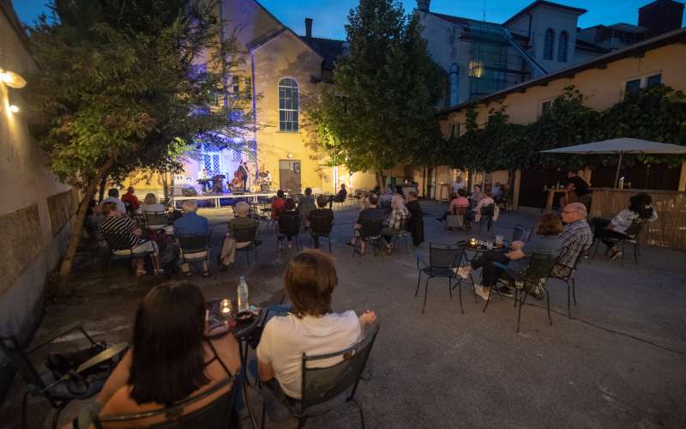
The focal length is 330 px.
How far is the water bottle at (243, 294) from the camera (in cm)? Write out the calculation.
Endpoints: (241, 275), (243, 312)
True size ≈ 34.2 cm
Size in the image = √((243 − 241)² + (312 − 275)²) = 37 px
Distance = focal length × true size / size in the image = 330 × 34.2 / 37 = 305.0 cm
